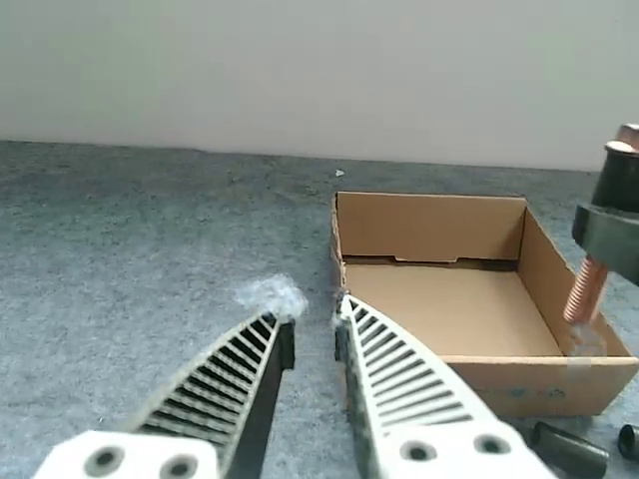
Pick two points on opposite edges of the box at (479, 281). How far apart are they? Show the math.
Physical size ≈ 19.8 cm
Edges: (367, 192), (618, 392)
Size in the image = √((618 − 367)² + (392 − 192)²) = 321 px
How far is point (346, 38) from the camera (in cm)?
42.0
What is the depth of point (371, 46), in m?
0.425
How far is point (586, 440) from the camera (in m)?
0.256
